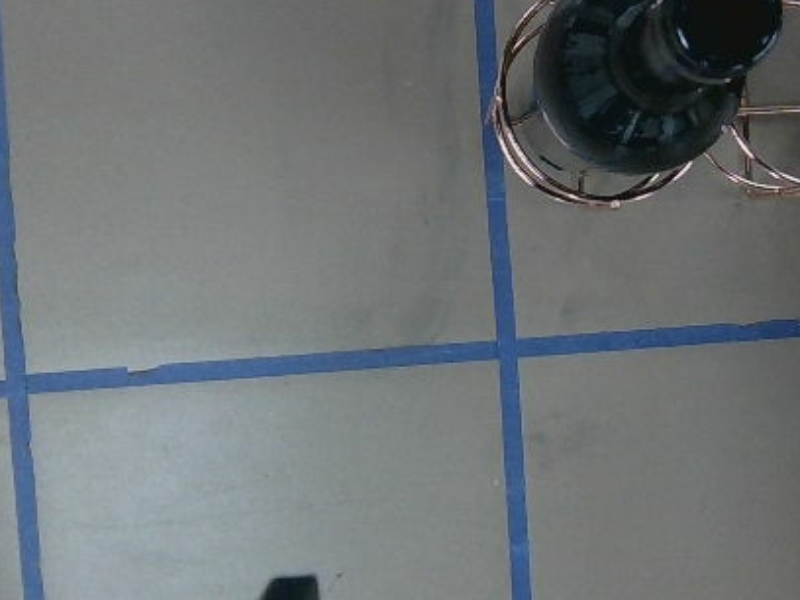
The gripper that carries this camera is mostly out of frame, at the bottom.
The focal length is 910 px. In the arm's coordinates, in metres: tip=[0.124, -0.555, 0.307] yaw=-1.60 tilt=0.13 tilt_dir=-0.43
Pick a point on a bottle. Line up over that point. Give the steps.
Bottle: at (618, 24)
Where the gripper would land: (520, 385)
Gap right in the picture ≈ 0.023 m
Gap up in the picture ≈ 0.133 m
Picture right, in the arm's axes = (cos(yaw), sin(yaw)) = (cos(-1.60), sin(-1.60)) = (-0.029, -1.000)
Picture up, in the arm's axes = (-sin(yaw), cos(yaw)) = (1.000, -0.029)
Move = gap right × picture right + gap up × picture up = 0.023 × (-0.029, -1.000) + 0.133 × (1.000, -0.029) = (0.132, -0.027) m
Goal = tip + move = (0.124, -0.555) + (0.132, -0.027) = (0.256, -0.582) m
Distance to move = √(0.132² + (-0.027)²) = 0.135 m
Already lined up (within 0.02 m)? 0.135 ≥ 0.02, so no
